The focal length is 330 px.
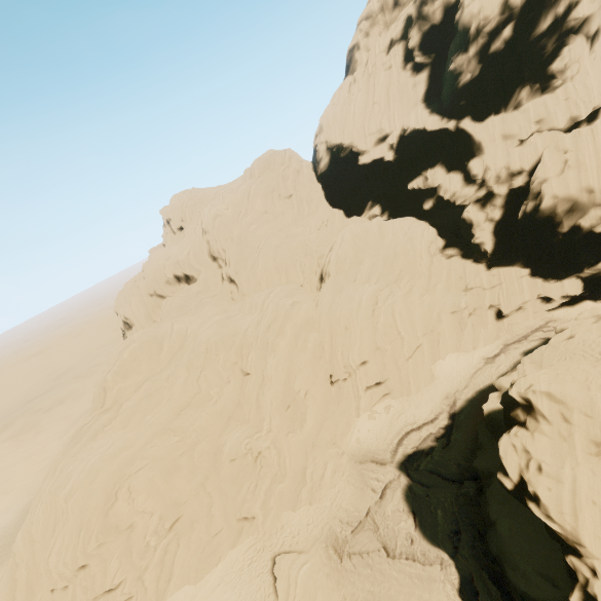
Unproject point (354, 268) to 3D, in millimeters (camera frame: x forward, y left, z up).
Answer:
(38939, -6424, 3838)

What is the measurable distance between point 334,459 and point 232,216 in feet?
115

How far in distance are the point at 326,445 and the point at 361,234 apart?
2492 centimetres

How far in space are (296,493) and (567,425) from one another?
21.0m

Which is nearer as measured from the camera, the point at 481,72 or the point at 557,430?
the point at 557,430

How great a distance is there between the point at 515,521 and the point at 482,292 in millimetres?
23451

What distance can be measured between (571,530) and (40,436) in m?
66.0

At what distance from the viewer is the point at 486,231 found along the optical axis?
35.0 m

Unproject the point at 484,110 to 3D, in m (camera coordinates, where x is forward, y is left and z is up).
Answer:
(34.02, -19.15, 19.87)

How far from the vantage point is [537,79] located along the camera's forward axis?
100ft

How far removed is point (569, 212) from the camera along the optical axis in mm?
30237

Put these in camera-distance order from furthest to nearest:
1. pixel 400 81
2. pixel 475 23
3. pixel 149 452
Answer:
pixel 400 81, pixel 475 23, pixel 149 452

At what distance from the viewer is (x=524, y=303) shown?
3514 cm

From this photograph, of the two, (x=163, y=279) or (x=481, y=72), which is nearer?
(x=481, y=72)

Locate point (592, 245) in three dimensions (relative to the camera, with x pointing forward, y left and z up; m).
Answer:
(32.04, -28.36, 5.45)

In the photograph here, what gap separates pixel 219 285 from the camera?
46404 mm

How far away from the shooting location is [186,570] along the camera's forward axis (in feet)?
82.5

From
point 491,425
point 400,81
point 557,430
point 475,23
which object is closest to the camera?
point 557,430

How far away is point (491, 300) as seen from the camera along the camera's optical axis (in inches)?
1405

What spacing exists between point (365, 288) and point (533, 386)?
21185 millimetres

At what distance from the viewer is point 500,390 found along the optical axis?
23593mm

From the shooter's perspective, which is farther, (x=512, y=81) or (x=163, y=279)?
(x=163, y=279)

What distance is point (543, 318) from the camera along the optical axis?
113 feet
